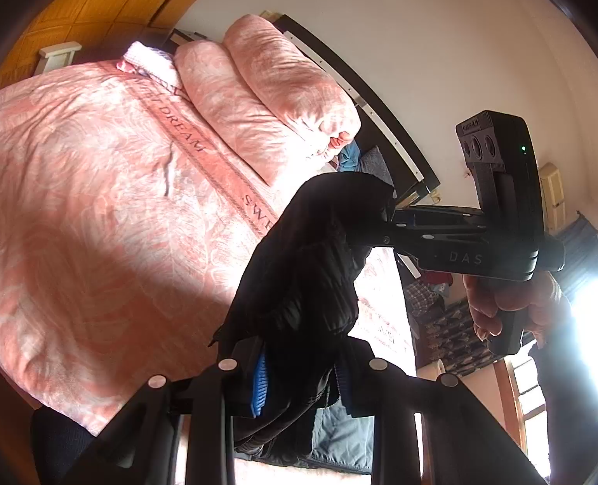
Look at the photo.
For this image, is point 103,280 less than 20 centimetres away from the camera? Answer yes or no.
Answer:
no
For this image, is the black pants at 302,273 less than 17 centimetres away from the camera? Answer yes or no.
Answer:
yes
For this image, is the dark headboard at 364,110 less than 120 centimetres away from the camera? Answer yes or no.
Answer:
no
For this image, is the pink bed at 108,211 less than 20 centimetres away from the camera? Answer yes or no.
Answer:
no
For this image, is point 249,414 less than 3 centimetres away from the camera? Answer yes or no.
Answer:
no
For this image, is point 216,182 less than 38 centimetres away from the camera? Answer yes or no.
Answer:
no
